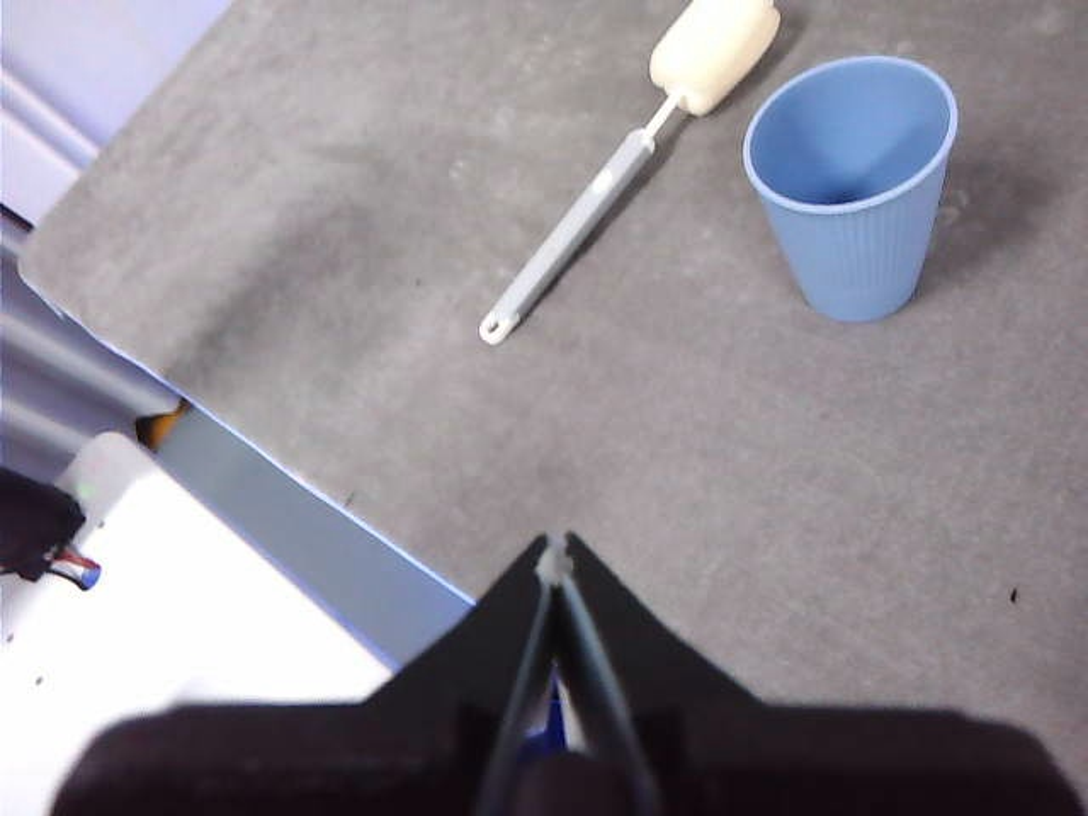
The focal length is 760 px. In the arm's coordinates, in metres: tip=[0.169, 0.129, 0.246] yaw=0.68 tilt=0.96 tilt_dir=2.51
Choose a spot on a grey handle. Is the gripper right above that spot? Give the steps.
Grey handle: pixel (633, 153)
Where the gripper would land: (739, 745)
Gap right in the picture ≈ -0.022 m
Gap up in the picture ≈ 0.332 m
Picture right, in the arm's axes = (cos(yaw), sin(yaw)) = (cos(0.68), sin(0.68)) = (0.778, 0.629)
Picture up, in the arm's axes = (-sin(yaw), cos(yaw)) = (-0.629, 0.778)
Move = gap right · picture right + gap up · picture up = -0.022 · (0.778, 0.629) + 0.332 · (-0.629, 0.778) = (-0.226, 0.244) m
Goal = tip + move = (0.169, 0.129) + (-0.226, 0.244) = (-0.057, 0.373) m
Distance to move = √((-0.226)² + 0.244²) = 0.333 m
Lined up (within 0.02 m)? 0.333 ≥ 0.02, so no
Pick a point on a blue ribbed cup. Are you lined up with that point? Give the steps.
Blue ribbed cup: pixel (847, 145)
Where the gripper would land: (739, 745)
Gap right in the picture ≈ 0.088 m
Gap up in the picture ≈ 0.240 m
Picture right, in the arm's axes = (cos(yaw), sin(yaw)) = (cos(0.68), sin(0.68)) = (0.778, 0.629)
Picture up, in the arm's axes = (-sin(yaw), cos(yaw)) = (-0.629, 0.778)
Move = gap right · picture right + gap up · picture up = 0.088 · (0.778, 0.629) + 0.240 · (-0.629, 0.778) = (-0.082, 0.242) m
Goal = tip + move = (0.169, 0.129) + (-0.082, 0.242) = (0.087, 0.371) m
Distance to move = √((-0.082)² + 0.242²) = 0.256 m
Lined up (within 0.02 m)? 0.256 ≥ 0.02, so no
